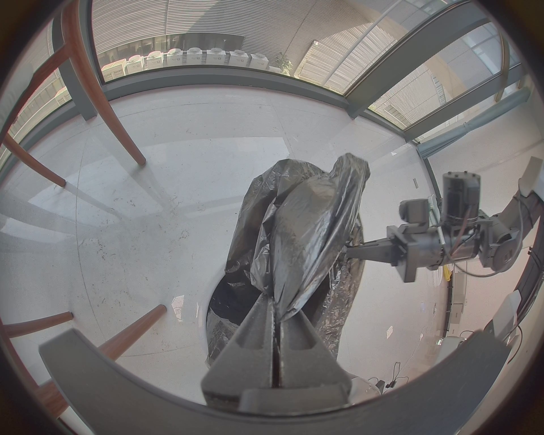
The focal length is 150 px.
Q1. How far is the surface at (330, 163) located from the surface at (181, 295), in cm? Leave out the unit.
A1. 70.6

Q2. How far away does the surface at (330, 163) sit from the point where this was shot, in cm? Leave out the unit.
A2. 58.4

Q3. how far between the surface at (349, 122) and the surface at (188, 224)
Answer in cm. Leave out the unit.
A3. 100.7

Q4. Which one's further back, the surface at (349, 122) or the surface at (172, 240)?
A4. surface at (349, 122)

